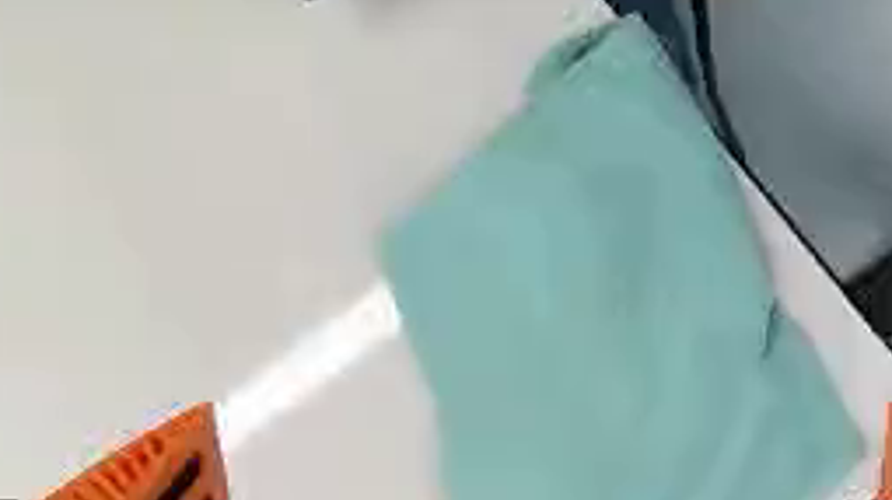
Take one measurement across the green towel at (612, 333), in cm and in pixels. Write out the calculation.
Real size ≈ 16.3 cm
Edge pixels: (438, 416), (760, 263)
Size in the image = sqrt((760 - 438)^2 + (416 - 263)^2) = 357 px
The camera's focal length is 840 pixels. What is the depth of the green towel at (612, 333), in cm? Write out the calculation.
Distance = focal length * real size / size in the image = 840 * 16.3 / 357 = 38.4 cm
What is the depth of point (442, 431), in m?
0.395
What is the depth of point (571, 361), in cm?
36.9
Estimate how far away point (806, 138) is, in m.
1.147
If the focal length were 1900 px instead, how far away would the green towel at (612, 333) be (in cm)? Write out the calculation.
Distance = focal length * real size / size in the image = 1900 * 16.3 / 357 = 86.8 cm
